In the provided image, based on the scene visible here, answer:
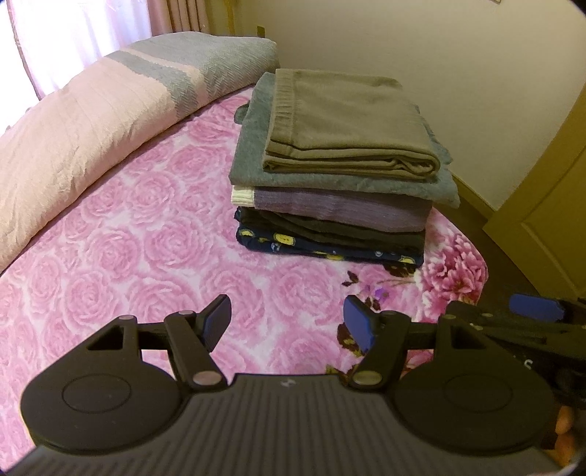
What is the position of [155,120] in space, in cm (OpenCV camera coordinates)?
(-32.5, -27.8, 57.4)

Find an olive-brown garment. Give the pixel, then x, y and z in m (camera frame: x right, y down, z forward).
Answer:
(344, 128), at (0.063, -0.115, 0.279)

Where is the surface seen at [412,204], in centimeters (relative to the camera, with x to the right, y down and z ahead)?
(16.1, -3.8, 32.5)

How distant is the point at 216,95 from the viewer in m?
0.67

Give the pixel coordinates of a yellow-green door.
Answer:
(549, 205)

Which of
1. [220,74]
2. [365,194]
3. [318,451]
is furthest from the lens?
[220,74]

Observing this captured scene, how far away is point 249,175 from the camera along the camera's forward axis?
306mm

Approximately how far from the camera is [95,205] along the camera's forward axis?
0.50 meters

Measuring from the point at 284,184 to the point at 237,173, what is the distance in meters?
0.06

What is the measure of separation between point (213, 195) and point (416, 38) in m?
1.08

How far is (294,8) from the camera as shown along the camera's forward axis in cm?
109.6

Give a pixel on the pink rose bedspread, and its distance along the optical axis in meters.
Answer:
(147, 234), 0.463 meters

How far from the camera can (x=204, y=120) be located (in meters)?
0.64

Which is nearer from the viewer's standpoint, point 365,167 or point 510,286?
point 365,167

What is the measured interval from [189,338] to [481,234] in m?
1.45

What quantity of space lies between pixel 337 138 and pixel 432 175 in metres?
0.12

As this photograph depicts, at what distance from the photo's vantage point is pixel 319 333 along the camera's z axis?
1.248 feet

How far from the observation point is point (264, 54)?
72.3cm

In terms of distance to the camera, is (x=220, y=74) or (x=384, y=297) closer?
(x=384, y=297)

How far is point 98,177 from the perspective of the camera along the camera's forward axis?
1.727ft
